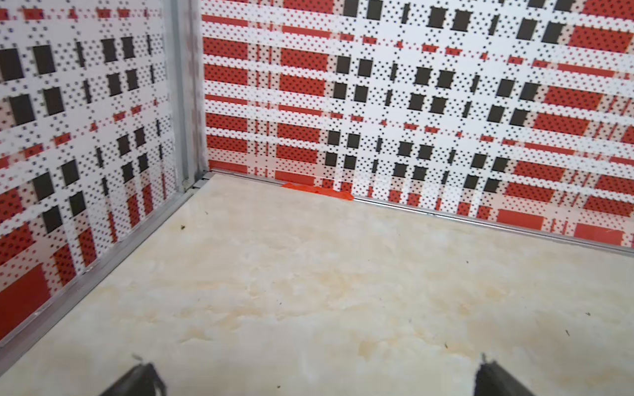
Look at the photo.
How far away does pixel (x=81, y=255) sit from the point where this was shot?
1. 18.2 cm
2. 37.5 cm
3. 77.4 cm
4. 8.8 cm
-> 2
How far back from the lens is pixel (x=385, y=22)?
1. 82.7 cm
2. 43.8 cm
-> 2
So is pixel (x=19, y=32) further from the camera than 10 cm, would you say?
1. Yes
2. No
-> 1
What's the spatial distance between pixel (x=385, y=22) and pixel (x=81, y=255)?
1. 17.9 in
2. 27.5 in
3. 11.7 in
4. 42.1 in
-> 1
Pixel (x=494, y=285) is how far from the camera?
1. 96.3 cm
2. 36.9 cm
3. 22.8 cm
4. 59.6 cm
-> 2
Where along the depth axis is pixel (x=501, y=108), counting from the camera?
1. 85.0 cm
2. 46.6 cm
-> 2
